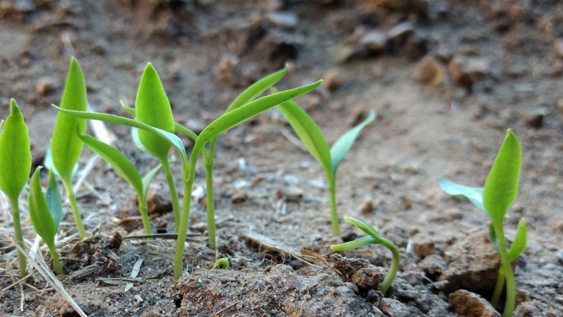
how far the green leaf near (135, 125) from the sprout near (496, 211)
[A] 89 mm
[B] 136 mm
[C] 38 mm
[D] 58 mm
[A]
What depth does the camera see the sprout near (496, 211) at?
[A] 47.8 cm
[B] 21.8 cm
[B]
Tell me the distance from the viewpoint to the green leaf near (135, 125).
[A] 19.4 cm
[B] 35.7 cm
[A]
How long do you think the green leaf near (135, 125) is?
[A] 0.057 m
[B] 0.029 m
[B]
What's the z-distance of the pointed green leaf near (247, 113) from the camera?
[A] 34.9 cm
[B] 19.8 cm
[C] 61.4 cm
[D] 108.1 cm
[B]
